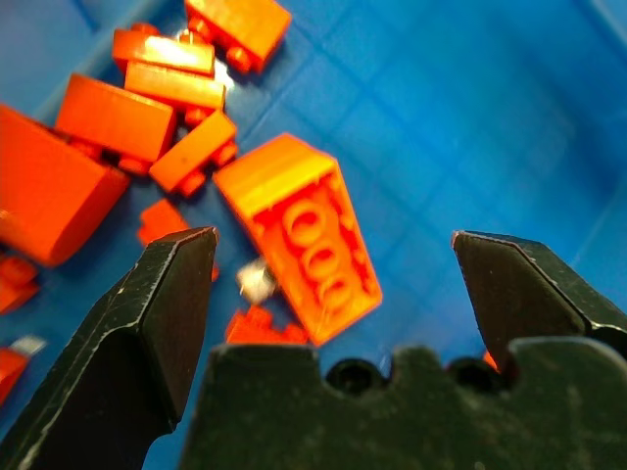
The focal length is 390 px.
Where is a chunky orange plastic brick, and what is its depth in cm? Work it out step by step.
Location: (183, 54)
Edges: (113, 49), (213, 55)
Span in the image = √((213 - 113)² + (55 - 49)²) = 100 px
Actual span ≈ 3.1 cm
Depth = focal length · actual span / span in the image = 390 · 3.1 / 100 = 12.1 cm
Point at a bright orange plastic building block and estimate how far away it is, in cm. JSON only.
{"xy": [286, 191], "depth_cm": 11.7}
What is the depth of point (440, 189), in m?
0.184
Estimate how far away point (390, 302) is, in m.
0.177
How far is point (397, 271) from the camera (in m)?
0.178
